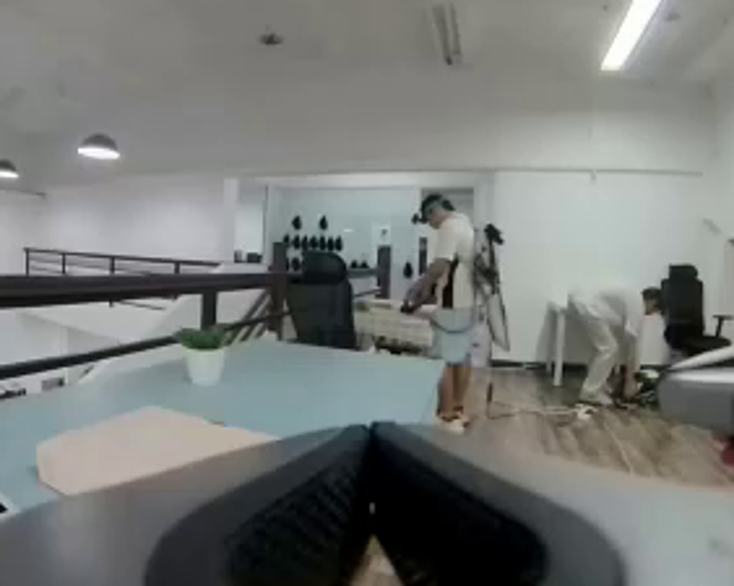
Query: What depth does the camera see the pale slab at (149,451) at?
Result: Roughly 0.53m
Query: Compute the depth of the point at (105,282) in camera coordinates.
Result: Roughly 1.02m
